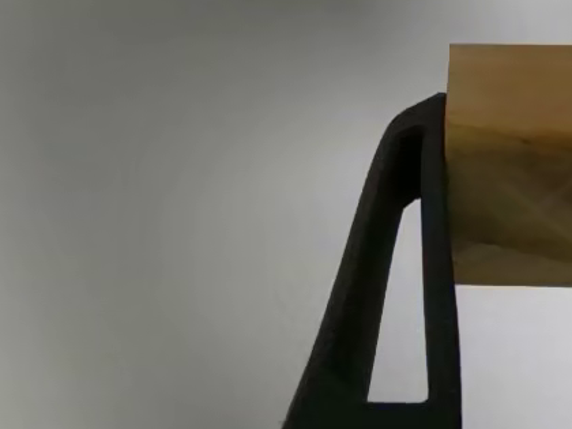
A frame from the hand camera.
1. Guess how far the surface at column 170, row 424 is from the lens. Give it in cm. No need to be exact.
Around 29cm
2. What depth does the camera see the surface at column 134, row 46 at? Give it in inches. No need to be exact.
Around 11in
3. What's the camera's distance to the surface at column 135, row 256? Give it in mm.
Around 283mm
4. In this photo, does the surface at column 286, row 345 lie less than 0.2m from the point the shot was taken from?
No
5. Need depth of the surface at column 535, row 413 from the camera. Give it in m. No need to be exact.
Around 0.28m
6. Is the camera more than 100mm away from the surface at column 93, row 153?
Yes
